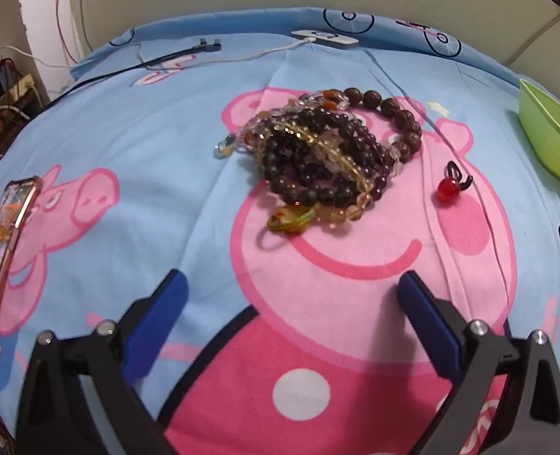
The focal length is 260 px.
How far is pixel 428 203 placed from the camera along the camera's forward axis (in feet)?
0.443

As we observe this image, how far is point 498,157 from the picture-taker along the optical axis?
15.9cm

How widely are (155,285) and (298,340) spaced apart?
72 millimetres

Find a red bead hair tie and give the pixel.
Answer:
[452, 186]

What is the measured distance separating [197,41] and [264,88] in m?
0.226

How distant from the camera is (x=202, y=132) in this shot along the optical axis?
17.6cm

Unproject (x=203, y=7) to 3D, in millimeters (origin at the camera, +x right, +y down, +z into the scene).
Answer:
(-142, -380, 311)

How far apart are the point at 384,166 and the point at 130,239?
0.149 m

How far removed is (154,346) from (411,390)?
104mm

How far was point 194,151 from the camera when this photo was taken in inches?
6.45

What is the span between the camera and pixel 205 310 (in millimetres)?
107

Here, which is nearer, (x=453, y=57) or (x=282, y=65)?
(x=282, y=65)

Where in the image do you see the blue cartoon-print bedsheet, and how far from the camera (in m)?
(143, 142), 0.172 m

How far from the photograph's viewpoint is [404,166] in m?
0.151

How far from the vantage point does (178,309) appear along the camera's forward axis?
10.1 centimetres

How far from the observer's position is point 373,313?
10.4cm

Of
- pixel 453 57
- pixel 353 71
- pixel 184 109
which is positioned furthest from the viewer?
pixel 453 57

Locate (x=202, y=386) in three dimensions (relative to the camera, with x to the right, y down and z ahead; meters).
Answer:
(-0.033, 0.067, 0.089)
